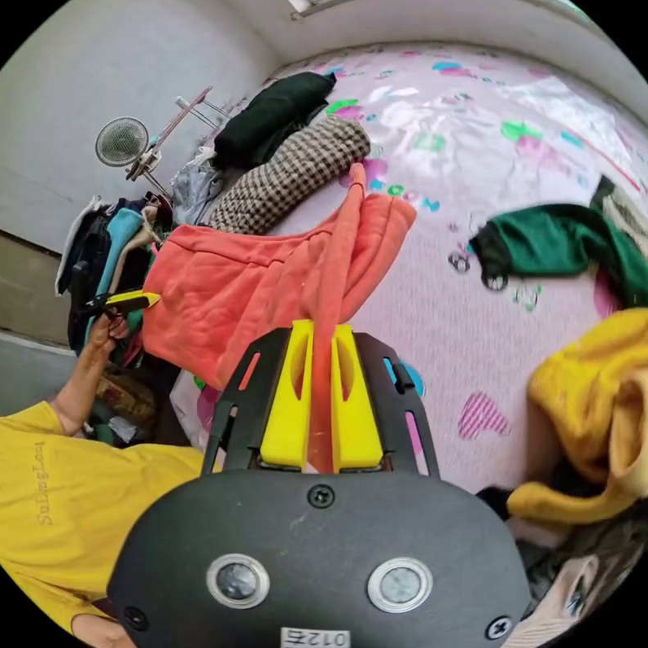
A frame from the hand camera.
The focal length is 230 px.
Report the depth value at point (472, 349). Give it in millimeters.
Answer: approx. 377 millimeters
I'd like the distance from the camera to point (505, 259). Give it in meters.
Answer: approx. 0.360 meters
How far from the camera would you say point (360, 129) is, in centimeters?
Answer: approx. 49.9 centimeters
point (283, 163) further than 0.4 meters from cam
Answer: yes
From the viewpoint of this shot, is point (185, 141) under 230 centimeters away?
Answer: yes
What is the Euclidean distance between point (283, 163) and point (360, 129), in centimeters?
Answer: approx. 24.9 centimeters
